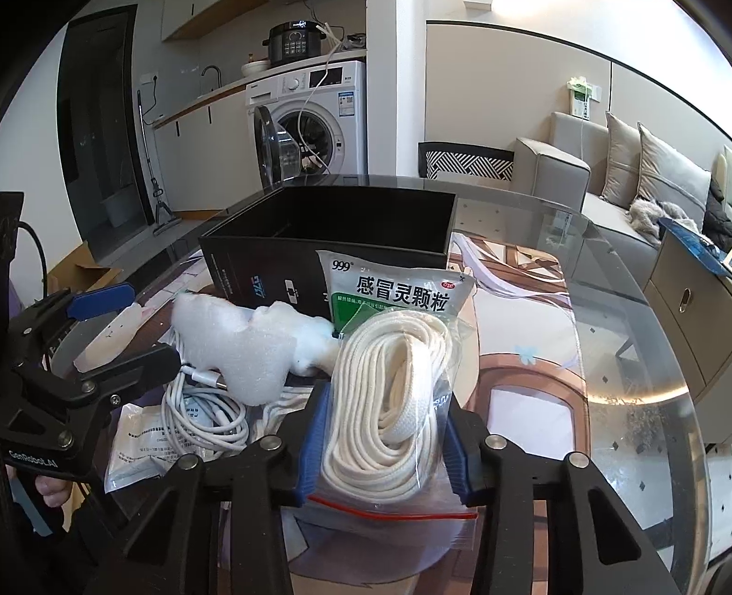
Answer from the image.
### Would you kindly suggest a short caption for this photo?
Gripper holding a bagged white cord

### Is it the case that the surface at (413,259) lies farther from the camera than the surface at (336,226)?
nope

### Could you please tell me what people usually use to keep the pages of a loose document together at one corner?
A staple or paper clip

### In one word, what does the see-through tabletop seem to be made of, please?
Glass

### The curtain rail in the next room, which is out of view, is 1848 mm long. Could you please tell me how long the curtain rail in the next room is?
1848 mm

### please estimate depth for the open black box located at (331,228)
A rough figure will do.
roughly 28 centimeters

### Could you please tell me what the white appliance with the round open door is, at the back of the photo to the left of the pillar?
It is a front-loading washing machine.

